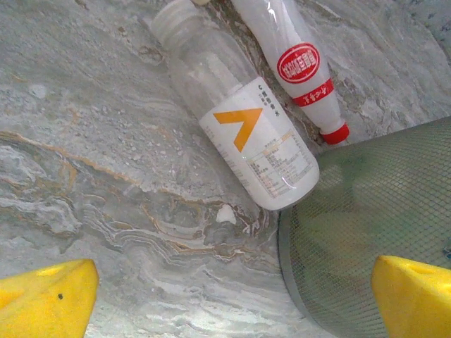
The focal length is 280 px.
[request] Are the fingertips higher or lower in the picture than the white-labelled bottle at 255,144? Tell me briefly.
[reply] The fingertips are lower in the picture.
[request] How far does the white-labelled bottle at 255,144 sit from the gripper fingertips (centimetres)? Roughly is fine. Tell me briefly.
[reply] 14 cm.
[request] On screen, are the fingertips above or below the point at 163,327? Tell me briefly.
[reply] In the photo, the fingertips are above the point at 163,327.
